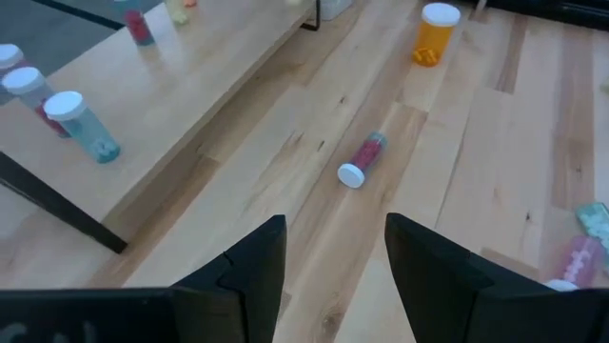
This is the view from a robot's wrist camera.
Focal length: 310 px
If the pink bottle at (582,260) is handed over to where the red vial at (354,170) sits, which way does it travel in the image, left or right? Answer in JSON. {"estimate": "left"}
Which of the red vial or the pink bottle at (582,260) would a right-to-left scan of the image pass over second? Answer in JSON. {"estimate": "the red vial"}
With equal real widths, which would appear narrower in the image: the orange bottle at (441,14) or the pink bottle at (582,260)? Answer in JSON. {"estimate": "the orange bottle"}
